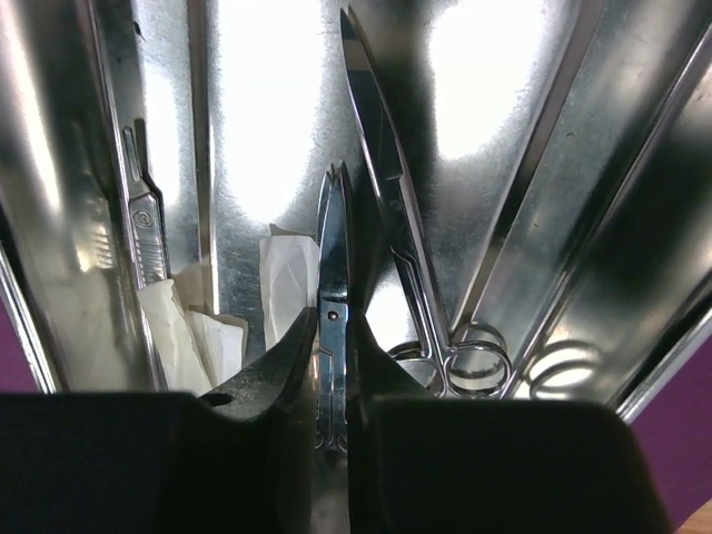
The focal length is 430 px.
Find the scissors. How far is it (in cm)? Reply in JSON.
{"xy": [335, 199], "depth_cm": 12.6}
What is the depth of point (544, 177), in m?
0.120
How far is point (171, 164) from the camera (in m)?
0.127
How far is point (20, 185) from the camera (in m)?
0.097
